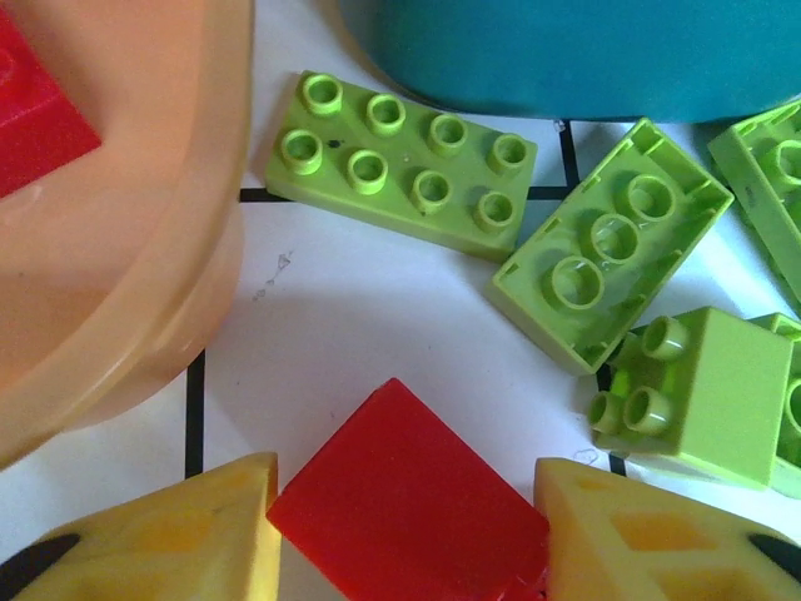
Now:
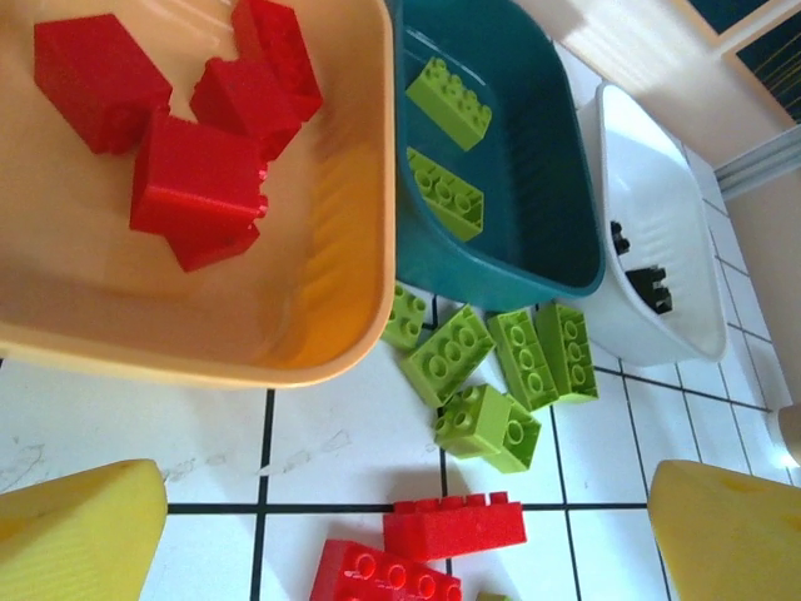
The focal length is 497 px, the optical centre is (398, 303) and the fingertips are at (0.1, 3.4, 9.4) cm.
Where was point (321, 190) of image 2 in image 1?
out of view
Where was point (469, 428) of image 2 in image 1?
[666, 432]
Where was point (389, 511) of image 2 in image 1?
out of view
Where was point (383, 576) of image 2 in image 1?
out of view
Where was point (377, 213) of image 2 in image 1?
out of view
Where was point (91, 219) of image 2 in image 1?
out of view
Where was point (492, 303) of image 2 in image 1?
[714, 102]
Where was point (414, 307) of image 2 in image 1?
[500, 157]
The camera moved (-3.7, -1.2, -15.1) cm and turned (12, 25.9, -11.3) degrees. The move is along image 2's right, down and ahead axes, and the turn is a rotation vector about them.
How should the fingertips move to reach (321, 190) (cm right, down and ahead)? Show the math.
Same point in image 1: out of view, so can't triangulate
Depth: about 26.5 cm
Right of the camera = (x - centre x) * depth / focal length = (321 - 398) * 26.5 / 497 = -4.1 cm
Down from the camera = (y - centre y) * depth / focal length = (190 - 303) * 26.5 / 497 = -6.0 cm
From the fingertips = (right, down, depth) - fingertips = (-4.1, -6.0, 26.5) - (0.1, 3.4, 9.4) = (-4.2, -9.4, 17.1) cm
Would closing now pinch that exact spot? no
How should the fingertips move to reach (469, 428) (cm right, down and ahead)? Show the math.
Same point in image 1: (666, 432)
Lens distortion: small
With the camera's turn undone = (666, 432) rotated by (-12, -25.9, 11.3) degrees = (392, 558)
Shift in y = 558 - 428 = 130 px
Pixels from centre = 558 - 303 = 255 px
Depth = (focal length * move down - pixels from centre * move ahead) / shift = (497 * (-1.2) - 255 * (-15.1)) / 130 = (-596.4 - (-3850.5)) / 130 = 3254.1 / 130 = 25.0 cm
Right of the camera = (x - centre x) * depth / focal length = (469 - 398) * 25.0 / 497 = 3.6 cm
Down from the camera = (y - centre y) * depth / focal length = (428 - 303) * 25.0 / 497 = 6.3 cm
From the fingertips = (right, down, depth) - fingertips = (3.6, 6.3, 25.0) - (0.1, 3.4, 9.4) = (3.5, 2.9, 15.6) cm
Would closing now pinch that exact spot? no
